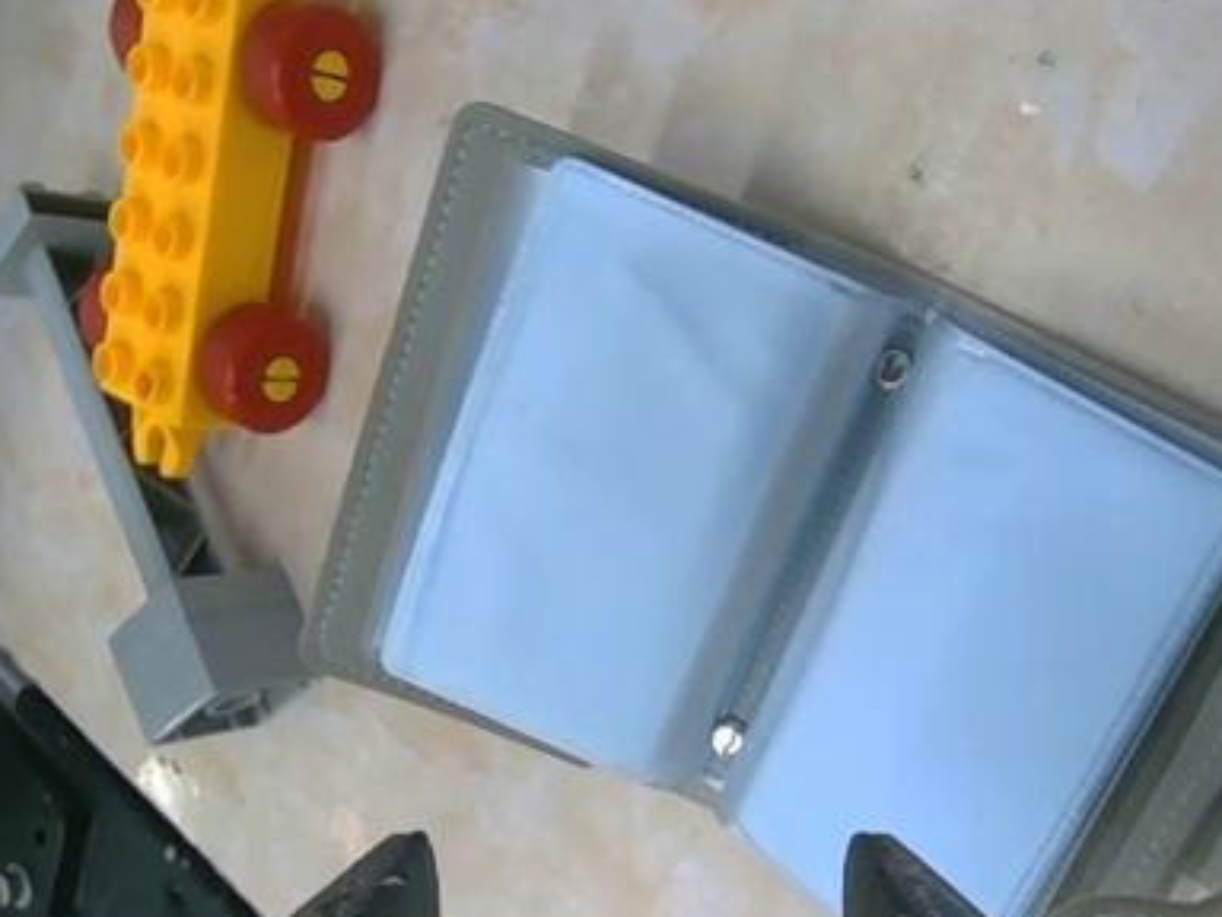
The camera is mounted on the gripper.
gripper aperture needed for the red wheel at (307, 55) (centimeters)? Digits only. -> 2.8
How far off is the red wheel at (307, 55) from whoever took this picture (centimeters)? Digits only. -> 27.9
